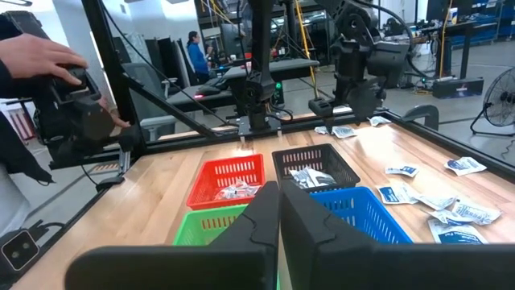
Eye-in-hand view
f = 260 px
If this photo were flipped top-to-bottom, on which side of centre would the white packet at x=449, y=234 be: right or left?
Right

Hit the blue tray at x=352, y=204 sideways toward the nearest side edge of the frame. Which way is that, left or right?
Right

